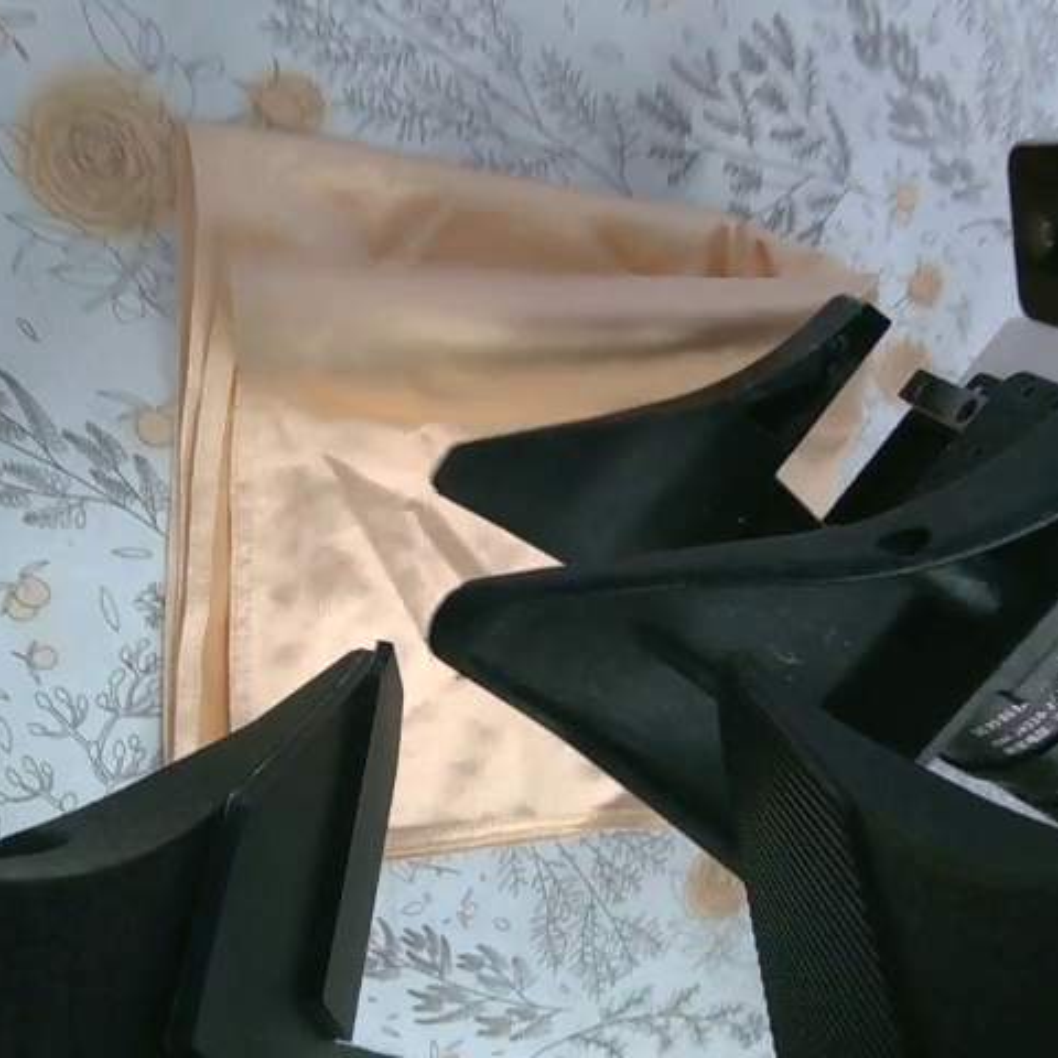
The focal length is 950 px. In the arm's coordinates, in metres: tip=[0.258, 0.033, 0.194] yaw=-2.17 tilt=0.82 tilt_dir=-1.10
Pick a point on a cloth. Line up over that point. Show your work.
Cloth: at (428, 303)
Where the gripper would land: (534, 647)
Error right in the picture: about 0.038 m (measured in the arm's xy plane; from this camera angle, the point appears left of the landing spot)
Error up in the picture: about 0.066 m
Picture right, in the arm's axes = (cos(yaw), sin(yaw)) = (cos(-2.17), sin(-2.17)) = (-0.564, -0.826)
Picture up, in the arm's axes = (-sin(yaw), cos(yaw)) = (0.826, -0.564)
Move = error right * picture right + error up * picture up = 0.038 * (-0.564, -0.826) + 0.066 * (0.826, -0.564) = (0.033, -0.069) m
Goal = tip + move = (0.258, 0.033) + (0.033, -0.069) = (0.291, -0.036) m
Distance to move = sqrt(0.033^2 + (-0.069)^2) = 0.076 m
Already lined up (within 0.02 m)? 0.076 >= 0.02, so no
